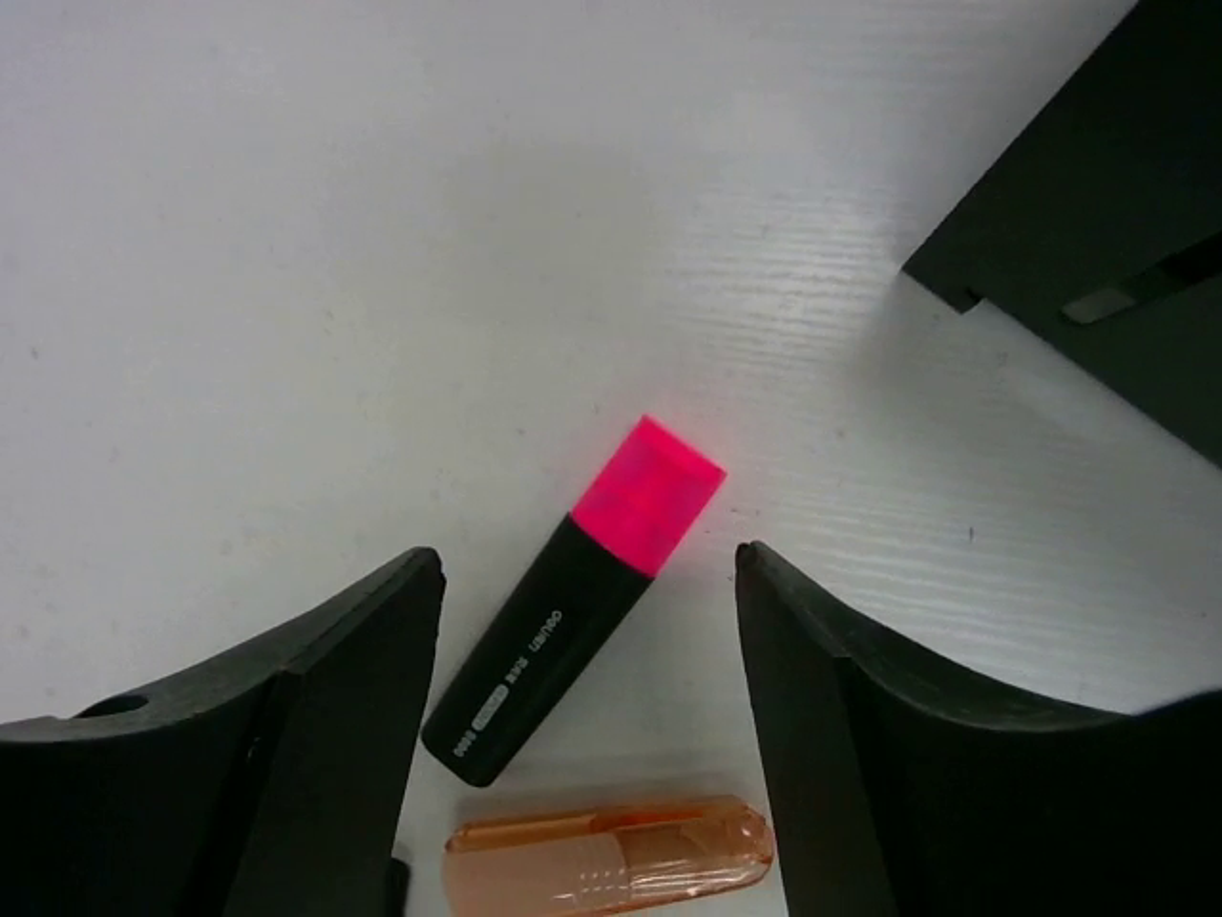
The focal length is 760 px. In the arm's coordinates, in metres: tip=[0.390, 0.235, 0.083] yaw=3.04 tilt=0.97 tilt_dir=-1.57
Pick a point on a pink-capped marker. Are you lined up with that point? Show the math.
Pink-capped marker: pixel (631, 520)
Spot straight below the gripper: (615, 555)
Error right in the picture ~ 0.003 m
Error up in the picture ~ 0.008 m
Picture right, in the arm's axes = (cos(yaw), sin(yaw)) = (cos(3.04), sin(3.04)) = (-0.995, 0.101)
Picture up, in the arm's axes = (-sin(yaw), cos(yaw)) = (-0.101, -0.995)
Move = error right * picture right + error up * picture up = 0.003 * (-0.995, 0.101) + 0.008 * (-0.101, -0.995) = (-0.004, -0.008) m
Target = tip + move = (0.390, 0.235) + (-0.004, -0.008) = (0.386, 0.227) m
Length of the move = sqrt((-0.004)**2 + (-0.008)**2) = 0.009 m
Lined up (within 0.02 m)? 0.009 < 0.02, so yes
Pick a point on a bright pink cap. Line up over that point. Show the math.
Bright pink cap: pixel (655, 486)
Spot straight below the gripper: (615, 555)
Error right in the picture ~ 0.009 m
Error up in the picture ~ 0.016 m
Picture right, in the arm's axes = (cos(yaw), sin(yaw)) = (cos(3.04), sin(3.04)) = (-0.995, 0.101)
Picture up, in the arm's axes = (-sin(yaw), cos(yaw)) = (-0.101, -0.995)
Move = error right * picture right + error up * picture up = 0.009 * (-0.995, 0.101) + 0.016 * (-0.101, -0.995) = (-0.011, -0.015) m
Target = tip + move = (0.390, 0.235) + (-0.011, -0.015) = (0.379, 0.220) m
Length of the move = sqrt((-0.011)**2 + (-0.015)**2) = 0.019 m
Already lined up (within 0.02 m)? 0.019 < 0.02, so yes
